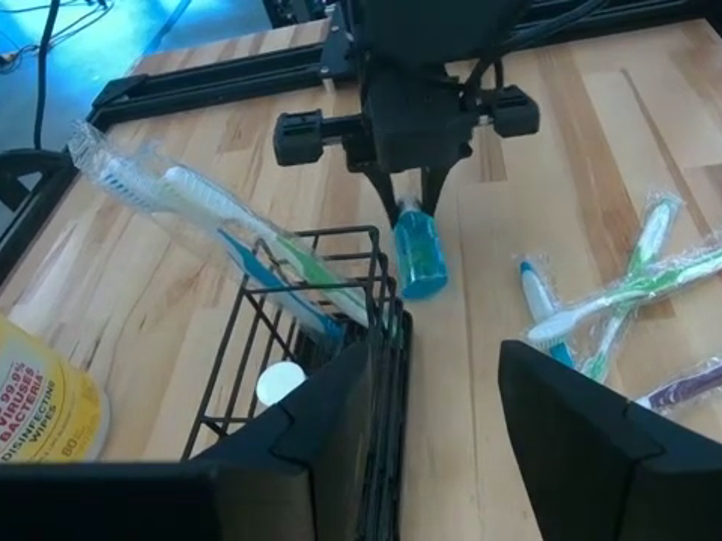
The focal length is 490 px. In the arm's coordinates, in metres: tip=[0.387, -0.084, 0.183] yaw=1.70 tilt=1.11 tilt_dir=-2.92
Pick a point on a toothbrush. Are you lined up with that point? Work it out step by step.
Toothbrush: at (540, 301)
Spot straight below the gripper: below the image
Error right in the image ~ 0.054 m
Error up in the image ~ 0.148 m
Image right, in the arm's axes = (cos(yaw), sin(yaw)) = (cos(1.70), sin(1.70)) = (-0.129, 0.992)
Image up, in the arm's axes = (-sin(yaw), cos(yaw)) = (-0.992, -0.129)
Move = error right * image right + error up * image up = 0.054 * (-0.129, 0.992) + 0.148 * (-0.992, -0.129) = (-0.154, 0.034) m
New position = tip + move = (0.387, -0.084) + (-0.154, 0.034) = (0.233, -0.050) m
Length of the move = sqrt((-0.154)**2 + 0.034**2) = 0.158 m
Lined up (within 0.02 m)? 0.158 >= 0.02, so no
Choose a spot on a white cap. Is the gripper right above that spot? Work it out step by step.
White cap: at (283, 376)
Spot straight below the gripper: below the image
Error right in the image ~ -0.077 m
Error up in the image ~ 0.053 m
Image right, in the arm's axes = (cos(yaw), sin(yaw)) = (cos(1.70), sin(1.70)) = (-0.129, 0.992)
Image up, in the arm's axes = (-sin(yaw), cos(yaw)) = (-0.992, -0.129)
Move = error right * image right + error up * image up = -0.077 * (-0.129, 0.992) + 0.053 * (-0.992, -0.129) = (-0.043, -0.083) m
New position = tip + move = (0.387, -0.084) + (-0.043, -0.083) = (0.344, -0.167) m
Length of the move = sqrt((-0.043)**2 + (-0.083)**2) = 0.093 m
Lined up (within 0.02 m)? 0.093 >= 0.02, so no
